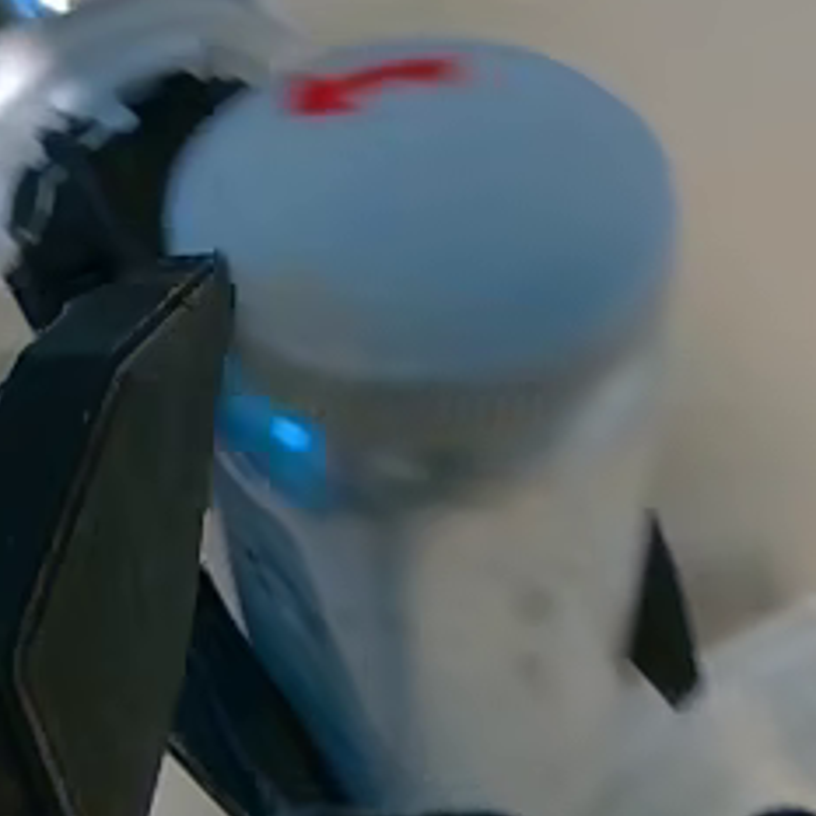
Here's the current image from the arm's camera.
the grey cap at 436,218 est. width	5.2 cm.
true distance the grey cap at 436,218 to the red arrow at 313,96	2.5 cm.
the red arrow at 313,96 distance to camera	15.7 cm.
